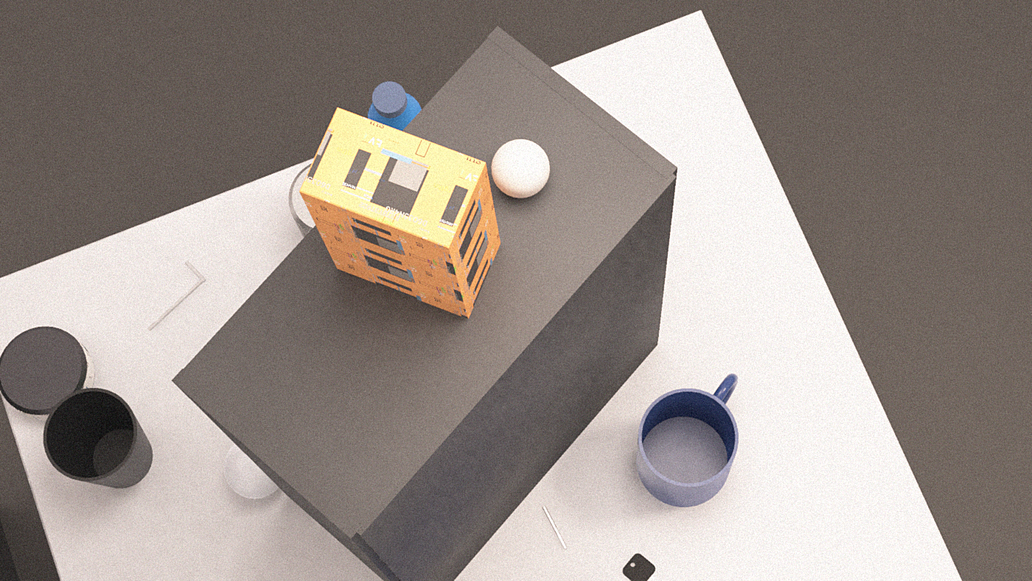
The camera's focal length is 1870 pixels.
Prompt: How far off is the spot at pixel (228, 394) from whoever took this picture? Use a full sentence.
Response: The spot at pixel (228, 394) lies at roughly 1.26 m from the camera.

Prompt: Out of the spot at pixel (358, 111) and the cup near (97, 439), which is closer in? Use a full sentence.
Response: In the comparison between the spot at pixel (358, 111) and the cup near (97, 439), the closer to the camera is the cup near (97, 439).

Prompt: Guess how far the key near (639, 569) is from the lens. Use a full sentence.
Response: The distance between the lens and the key near (639, 569) is 1.70 m.

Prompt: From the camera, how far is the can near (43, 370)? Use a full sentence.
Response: The z-distance from the camera to the can near (43, 370) is 1.74 m.

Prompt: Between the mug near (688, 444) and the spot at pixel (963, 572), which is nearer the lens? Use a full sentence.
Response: Between the spot at pixel (963, 572) and the mug near (688, 444), the lens is nearest to the mug near (688, 444).

